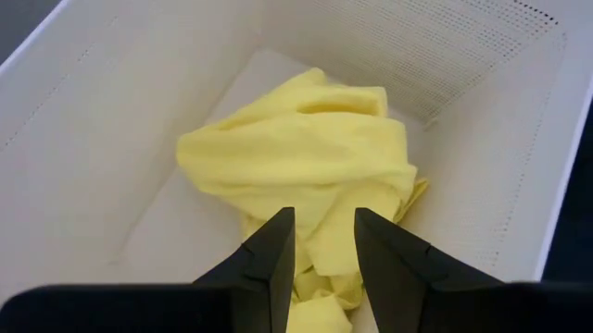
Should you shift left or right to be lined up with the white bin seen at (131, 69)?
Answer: Should be left.
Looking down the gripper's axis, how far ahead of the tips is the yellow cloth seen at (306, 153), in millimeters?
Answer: It's 146 millimeters.
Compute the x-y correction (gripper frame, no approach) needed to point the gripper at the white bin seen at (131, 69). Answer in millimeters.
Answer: Go 136 millimeters left and 49 millimeters up.
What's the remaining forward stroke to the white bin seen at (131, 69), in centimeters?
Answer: I'd say 13.8 centimeters.
